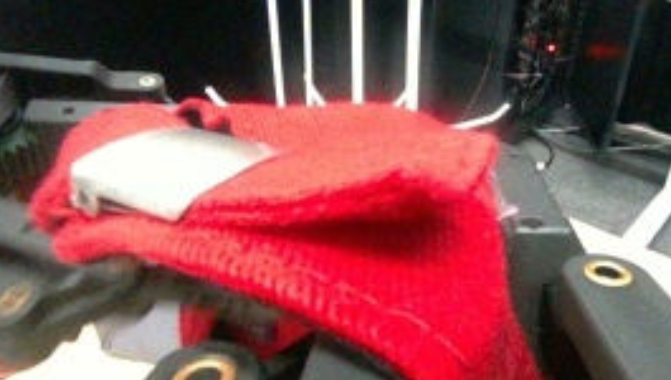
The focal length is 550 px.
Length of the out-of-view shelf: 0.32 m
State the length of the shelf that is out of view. The out-of-view shelf is 0.32 m long.
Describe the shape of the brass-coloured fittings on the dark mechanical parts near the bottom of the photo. They are round and ring-shaped.
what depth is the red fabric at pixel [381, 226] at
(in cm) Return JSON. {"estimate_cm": 7.3}
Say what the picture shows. A red knitted item with a silvery-grey piece on it sits among dark mechanical parts, with thin bars and dark equipment behind.
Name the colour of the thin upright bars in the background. The thin upright bars are white.
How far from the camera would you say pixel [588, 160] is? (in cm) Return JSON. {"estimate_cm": 193.4}
